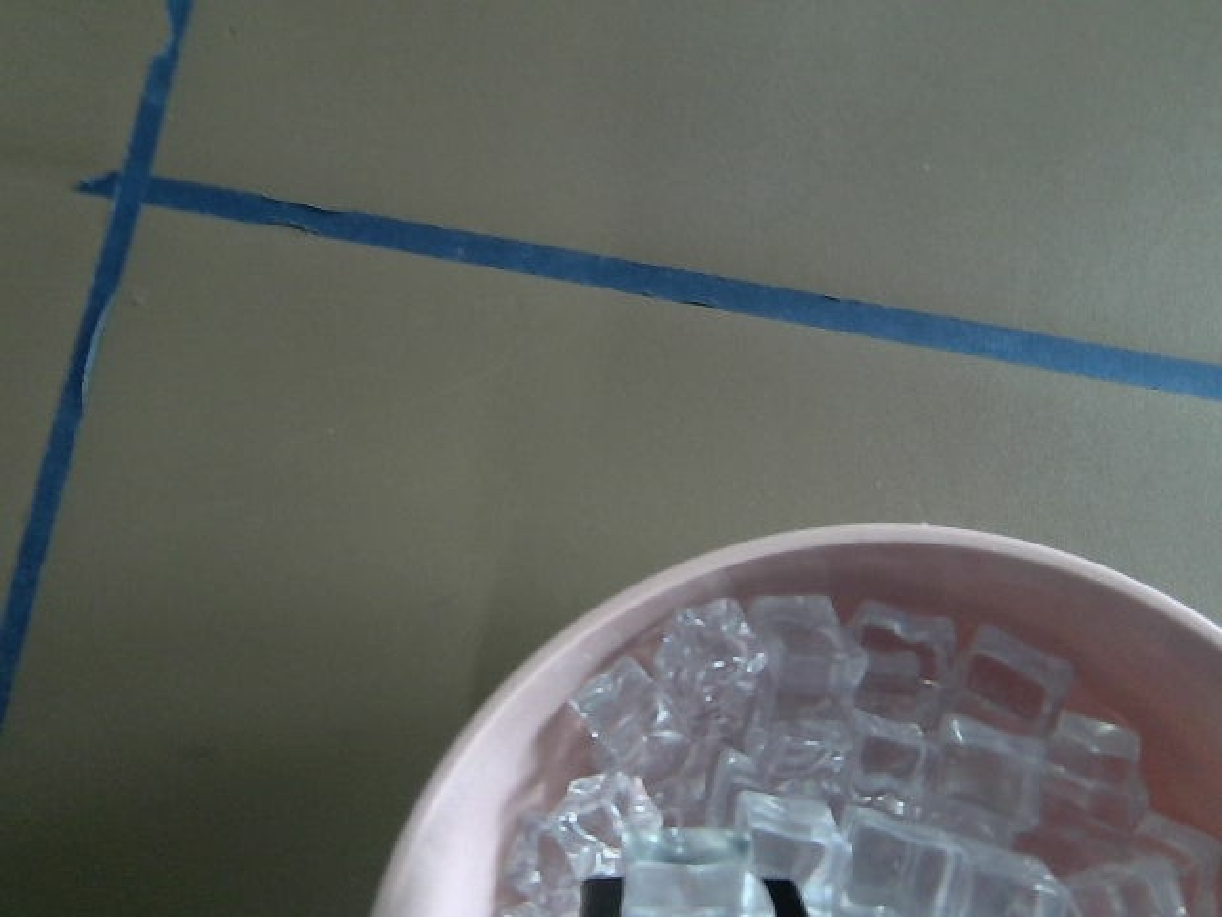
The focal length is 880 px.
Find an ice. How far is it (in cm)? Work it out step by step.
Pixel: (1012, 686)
Opposite edges: (992, 724), (1024, 644)
Size in the image = sqrt((1024 - 992)^2 + (724 - 644)^2) = 86 px
Actual size ≈ 2.0 cm
Depth = focal length * actual size / size in the image = 880 * 2.0 / 86 = 20.5 cm
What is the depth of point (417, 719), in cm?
26.9
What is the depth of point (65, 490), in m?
0.29
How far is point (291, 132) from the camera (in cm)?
29.1
